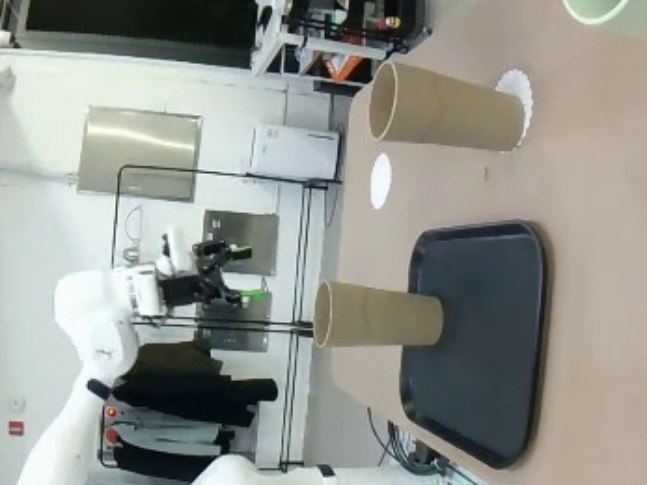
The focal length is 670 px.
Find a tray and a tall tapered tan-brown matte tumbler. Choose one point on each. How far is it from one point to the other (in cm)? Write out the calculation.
Tray: pixel (472, 385), depth ~ 76.6 cm
Tall tapered tan-brown matte tumbler: pixel (355, 318), depth ~ 81.9 cm
Difference in the image plane ~ 15.7 cm
Depth difference = 81.9 - 76.6 = 5.3 cm
Straight-line distance = sqrt(difference in the image plane**2 + depth difference**2) = sqrt(15.7**2 + 5.3**2) = 16.6 cm
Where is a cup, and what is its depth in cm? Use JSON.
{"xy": [422, 105], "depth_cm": 63.7}
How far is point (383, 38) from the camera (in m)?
3.262
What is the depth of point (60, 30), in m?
4.524
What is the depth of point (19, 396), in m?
4.626
